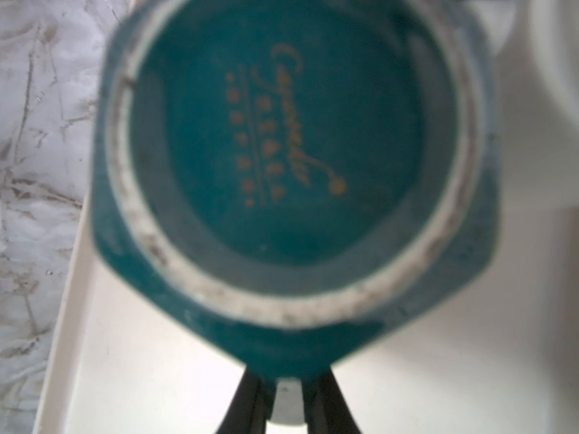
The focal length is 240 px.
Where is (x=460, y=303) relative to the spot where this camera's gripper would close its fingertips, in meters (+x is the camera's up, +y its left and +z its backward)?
(0.006, -0.094, -0.038)

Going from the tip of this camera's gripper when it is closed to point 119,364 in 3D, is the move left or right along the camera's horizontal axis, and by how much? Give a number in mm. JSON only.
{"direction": "left", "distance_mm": 99}

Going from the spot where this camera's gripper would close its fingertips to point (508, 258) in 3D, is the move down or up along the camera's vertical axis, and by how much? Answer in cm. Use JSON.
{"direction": "up", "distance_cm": 2.9}

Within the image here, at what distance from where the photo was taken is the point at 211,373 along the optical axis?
139 millimetres

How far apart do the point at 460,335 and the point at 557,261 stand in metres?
0.065

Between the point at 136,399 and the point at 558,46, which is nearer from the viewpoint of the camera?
the point at 558,46

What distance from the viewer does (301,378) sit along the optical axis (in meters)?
0.071

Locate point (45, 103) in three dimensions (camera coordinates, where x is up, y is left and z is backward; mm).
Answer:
(71, 163, -160)

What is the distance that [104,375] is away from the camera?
142 millimetres

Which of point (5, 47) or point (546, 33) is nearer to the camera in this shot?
point (546, 33)

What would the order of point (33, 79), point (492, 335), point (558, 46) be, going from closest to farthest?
1. point (558, 46)
2. point (492, 335)
3. point (33, 79)

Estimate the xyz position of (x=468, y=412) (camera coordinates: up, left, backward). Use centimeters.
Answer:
(-9.7, -9.5, -13.0)

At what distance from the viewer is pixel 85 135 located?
0.156 m

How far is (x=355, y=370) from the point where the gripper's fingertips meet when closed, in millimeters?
60

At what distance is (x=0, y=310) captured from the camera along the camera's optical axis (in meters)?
0.151

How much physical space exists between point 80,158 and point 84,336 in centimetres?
10.2

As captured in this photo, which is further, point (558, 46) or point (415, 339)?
point (415, 339)

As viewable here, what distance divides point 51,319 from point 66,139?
0.348ft

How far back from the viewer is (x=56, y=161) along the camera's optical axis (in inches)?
6.15

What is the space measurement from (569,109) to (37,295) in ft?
0.840

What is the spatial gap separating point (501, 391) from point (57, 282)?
0.855 ft

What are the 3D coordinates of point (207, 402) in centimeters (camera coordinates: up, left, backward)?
(-9.8, 4.6, -13.8)

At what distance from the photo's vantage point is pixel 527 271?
13.3 cm

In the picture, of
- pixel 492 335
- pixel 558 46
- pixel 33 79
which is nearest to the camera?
pixel 558 46

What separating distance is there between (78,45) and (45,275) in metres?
0.143

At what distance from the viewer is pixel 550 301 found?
132 millimetres

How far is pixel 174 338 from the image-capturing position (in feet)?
0.463
